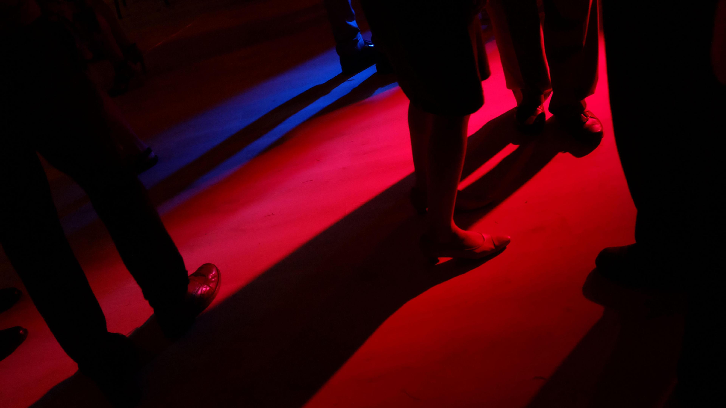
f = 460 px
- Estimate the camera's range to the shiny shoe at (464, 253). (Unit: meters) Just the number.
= 1.149
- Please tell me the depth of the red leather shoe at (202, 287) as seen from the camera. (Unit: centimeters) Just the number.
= 129.0
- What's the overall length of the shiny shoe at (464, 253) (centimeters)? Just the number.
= 21.5
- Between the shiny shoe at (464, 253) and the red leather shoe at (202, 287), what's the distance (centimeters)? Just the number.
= 71.8
